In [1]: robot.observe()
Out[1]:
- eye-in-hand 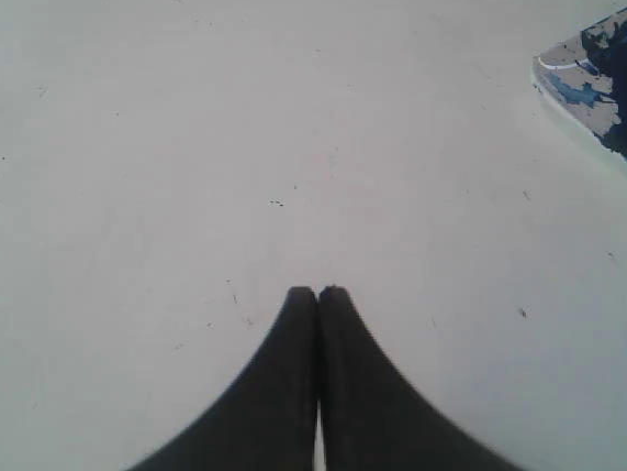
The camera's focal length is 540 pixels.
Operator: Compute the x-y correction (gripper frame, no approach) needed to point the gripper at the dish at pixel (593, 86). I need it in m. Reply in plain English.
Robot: 0.175 m to the right and 0.009 m up, then it's aligned.
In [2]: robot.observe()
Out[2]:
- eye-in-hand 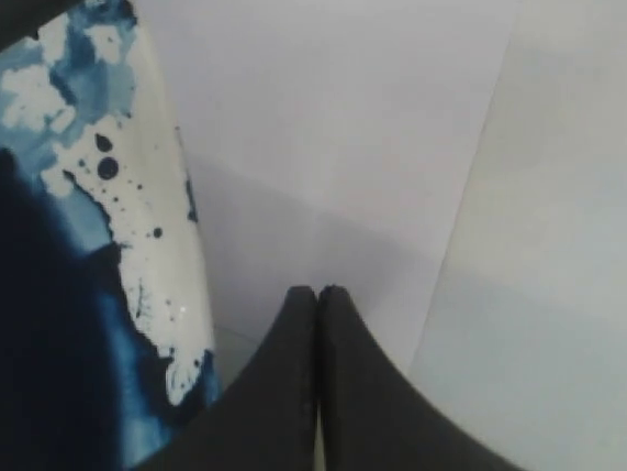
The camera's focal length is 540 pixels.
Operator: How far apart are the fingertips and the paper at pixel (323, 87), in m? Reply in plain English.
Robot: Something like 0.068 m.
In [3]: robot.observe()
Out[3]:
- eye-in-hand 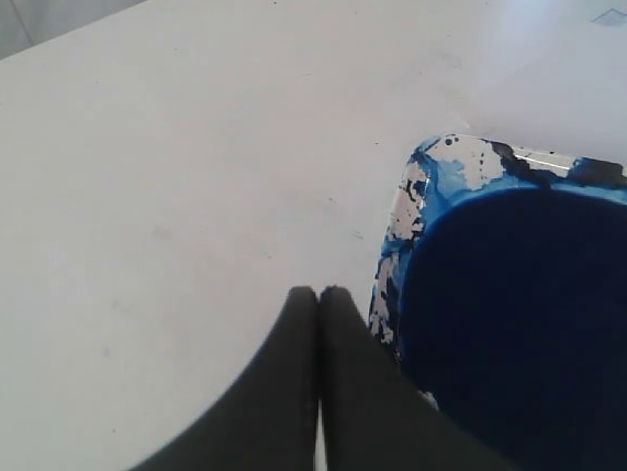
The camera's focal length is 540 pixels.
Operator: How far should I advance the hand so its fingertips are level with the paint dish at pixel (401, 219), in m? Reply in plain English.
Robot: Something like 0.179 m.
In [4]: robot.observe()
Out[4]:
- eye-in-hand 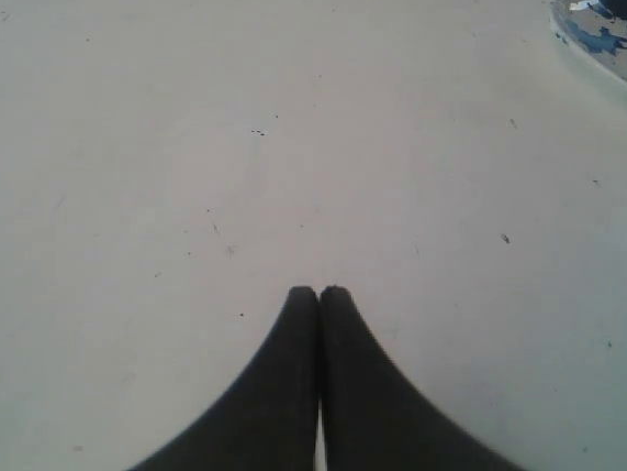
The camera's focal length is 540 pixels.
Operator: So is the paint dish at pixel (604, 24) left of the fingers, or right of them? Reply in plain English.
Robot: Right, I think.
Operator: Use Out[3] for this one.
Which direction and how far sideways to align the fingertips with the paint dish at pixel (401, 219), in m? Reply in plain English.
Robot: About 0.050 m to the right.
